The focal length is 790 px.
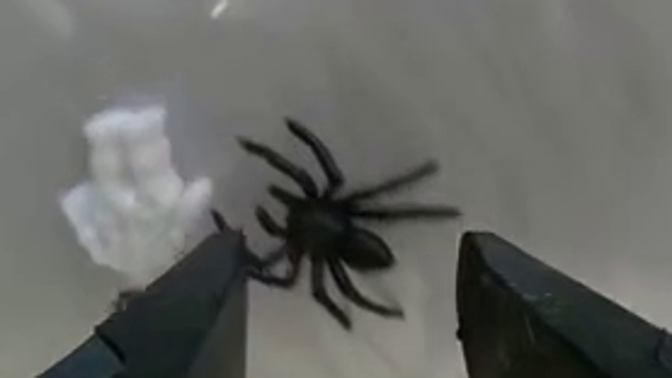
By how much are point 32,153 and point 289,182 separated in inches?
1.56

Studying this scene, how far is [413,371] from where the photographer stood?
124 mm

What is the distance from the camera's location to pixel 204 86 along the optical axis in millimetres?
112

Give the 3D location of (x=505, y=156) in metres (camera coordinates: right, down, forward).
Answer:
(0.024, -0.005, 0.113)

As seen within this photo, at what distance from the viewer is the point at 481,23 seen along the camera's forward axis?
0.351 feet

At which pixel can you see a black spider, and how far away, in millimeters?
(338,226), 114 millimeters

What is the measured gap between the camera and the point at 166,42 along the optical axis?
11.0 cm

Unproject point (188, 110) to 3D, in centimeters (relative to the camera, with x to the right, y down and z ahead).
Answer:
(-2.2, -1.1, 11.3)

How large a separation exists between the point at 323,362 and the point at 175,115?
0.045 m

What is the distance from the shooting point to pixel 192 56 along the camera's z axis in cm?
11.1

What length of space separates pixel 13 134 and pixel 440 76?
64mm

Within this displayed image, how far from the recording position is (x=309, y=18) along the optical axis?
108mm

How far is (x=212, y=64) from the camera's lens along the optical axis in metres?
0.111

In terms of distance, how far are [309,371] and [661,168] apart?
0.060 metres

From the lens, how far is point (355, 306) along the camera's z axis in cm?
12.1
